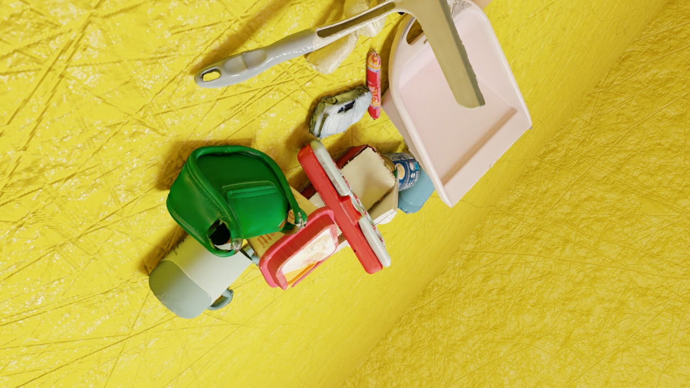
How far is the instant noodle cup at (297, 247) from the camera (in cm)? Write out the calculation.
Edges: (330, 209), (267, 283)
Real size ≈ 12.9 cm
Size in pixels = √((330 - 267)² + (283 - 209)²) = 97 px
Focal length ≈ 490 px
Distance = focal length × real size / size in pixels = 490 × 12.9 / 97 = 65.2 cm
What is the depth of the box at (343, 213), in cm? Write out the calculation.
Edges: (306, 145), (382, 268)
Real size ≈ 20.2 cm
Size in pixels = √((382 - 306)² + (268 - 145)²) = 145 px
Distance = focal length × real size / size in pixels = 490 × 20.2 / 145 = 68.3 cm
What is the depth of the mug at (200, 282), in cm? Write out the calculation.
Edges: (149, 283), (252, 261)
Real size ≈ 13.5 cm
Size in pixels = √((252 - 149)² + (283 - 261)²) = 105 px
Distance = focal length × real size / size in pixels = 490 × 13.5 / 105 = 63.0 cm
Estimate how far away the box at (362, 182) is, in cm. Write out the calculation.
Edges: (299, 190), (397, 190)
Real size ≈ 15.2 cm
Size in pixels = 397 - 299 = 98 px
Distance = focal length × real size / size in pixels = 490 × 15.2 / 98 = 76.0 cm
